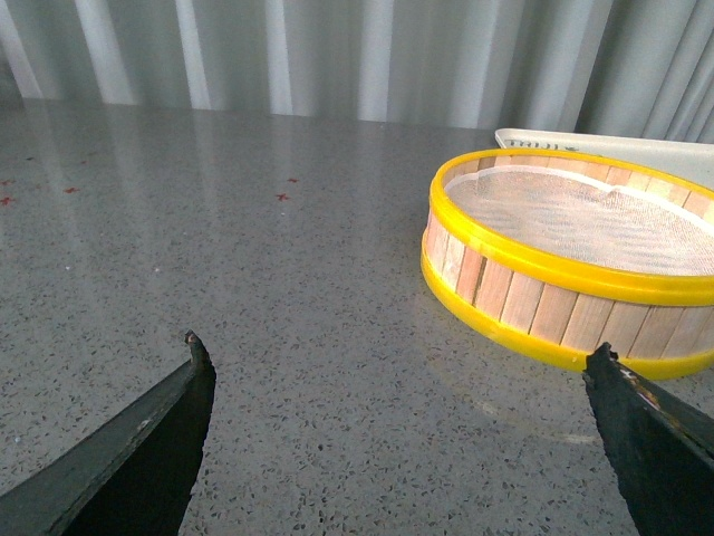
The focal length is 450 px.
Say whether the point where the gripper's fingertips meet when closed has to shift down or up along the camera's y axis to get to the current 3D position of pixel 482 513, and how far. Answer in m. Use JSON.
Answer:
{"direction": "down", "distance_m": 0.077}

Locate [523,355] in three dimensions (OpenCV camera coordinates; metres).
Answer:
(0.100, 0.049, 0.266)

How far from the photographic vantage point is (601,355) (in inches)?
3.76

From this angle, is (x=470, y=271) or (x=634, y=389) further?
(x=470, y=271)

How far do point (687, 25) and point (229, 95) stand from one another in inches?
27.55

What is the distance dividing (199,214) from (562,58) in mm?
582

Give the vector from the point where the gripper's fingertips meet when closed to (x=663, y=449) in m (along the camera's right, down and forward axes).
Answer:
(0.045, 0.009, -0.024)

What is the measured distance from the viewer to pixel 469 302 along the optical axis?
283 mm

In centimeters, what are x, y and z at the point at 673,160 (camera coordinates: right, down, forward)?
(45.9, -16.5, 63.8)

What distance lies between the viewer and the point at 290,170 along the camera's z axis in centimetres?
52.7

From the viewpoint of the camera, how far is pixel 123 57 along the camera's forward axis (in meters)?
0.716

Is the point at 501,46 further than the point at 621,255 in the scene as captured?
Yes

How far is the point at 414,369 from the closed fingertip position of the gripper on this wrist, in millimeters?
157

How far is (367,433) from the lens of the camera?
0.214 m

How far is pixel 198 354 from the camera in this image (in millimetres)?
95

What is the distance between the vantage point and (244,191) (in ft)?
1.532

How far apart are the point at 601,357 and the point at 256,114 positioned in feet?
2.492

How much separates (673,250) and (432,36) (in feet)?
1.646

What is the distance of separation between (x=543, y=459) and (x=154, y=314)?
0.239m

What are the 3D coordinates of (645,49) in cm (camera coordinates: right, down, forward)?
(42.4, -33.0, 64.8)

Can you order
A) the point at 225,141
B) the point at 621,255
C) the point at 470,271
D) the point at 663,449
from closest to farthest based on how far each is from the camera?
the point at 663,449 → the point at 470,271 → the point at 621,255 → the point at 225,141

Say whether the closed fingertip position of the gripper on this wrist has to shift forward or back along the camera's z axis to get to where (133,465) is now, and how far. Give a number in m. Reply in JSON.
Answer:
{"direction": "back", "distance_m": 0.033}

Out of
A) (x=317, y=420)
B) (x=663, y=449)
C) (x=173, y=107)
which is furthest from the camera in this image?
(x=173, y=107)

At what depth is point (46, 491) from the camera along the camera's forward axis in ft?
0.199

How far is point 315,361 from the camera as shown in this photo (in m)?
0.254

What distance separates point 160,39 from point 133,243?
515 mm

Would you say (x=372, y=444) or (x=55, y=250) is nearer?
(x=372, y=444)
